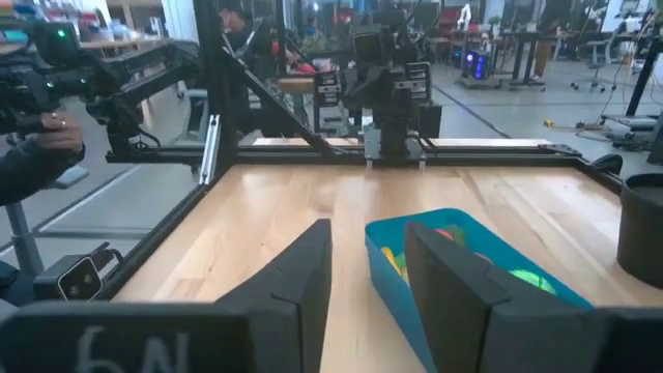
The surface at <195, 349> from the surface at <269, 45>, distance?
About 8 ft
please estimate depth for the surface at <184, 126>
About 10 ft
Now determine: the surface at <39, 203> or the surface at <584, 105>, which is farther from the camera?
The surface at <584, 105>
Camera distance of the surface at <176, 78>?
About 3 ft
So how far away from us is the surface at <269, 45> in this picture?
About 7 ft
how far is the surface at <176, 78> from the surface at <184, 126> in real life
About 8 ft
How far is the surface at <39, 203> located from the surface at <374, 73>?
About 10 ft
